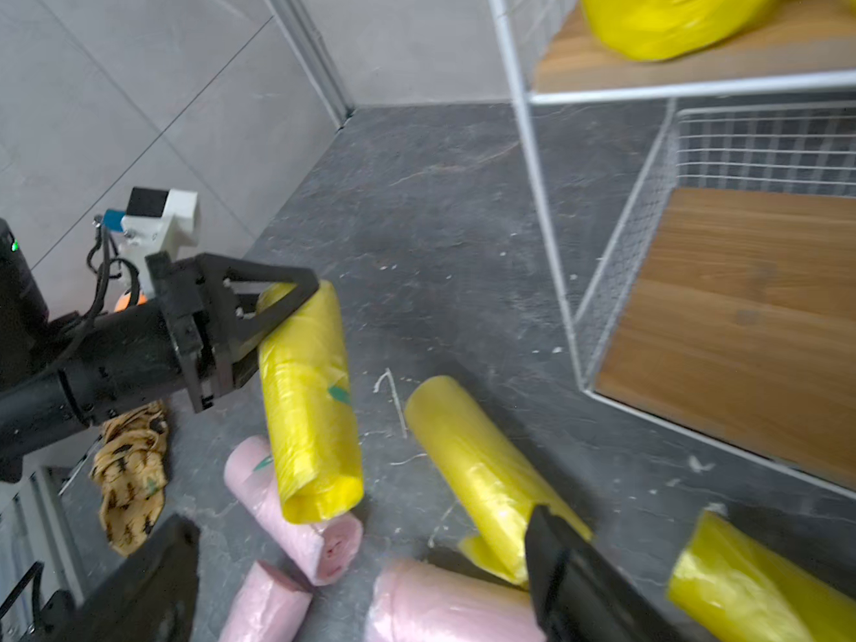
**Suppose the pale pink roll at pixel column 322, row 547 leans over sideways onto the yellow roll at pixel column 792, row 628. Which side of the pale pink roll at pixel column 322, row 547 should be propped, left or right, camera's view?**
right

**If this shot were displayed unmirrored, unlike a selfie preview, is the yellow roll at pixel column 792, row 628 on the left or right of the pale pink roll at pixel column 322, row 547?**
right

